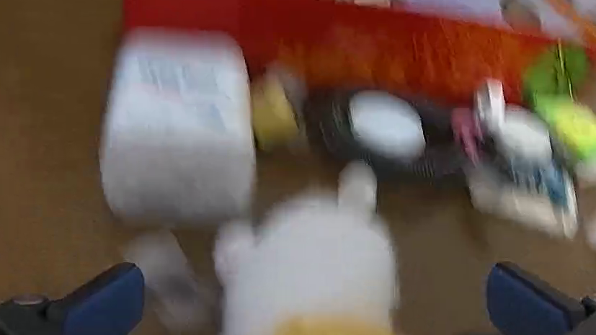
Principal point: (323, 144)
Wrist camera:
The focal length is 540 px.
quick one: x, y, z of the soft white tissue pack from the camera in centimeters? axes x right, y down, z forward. -5.6, -0.5, 21.0
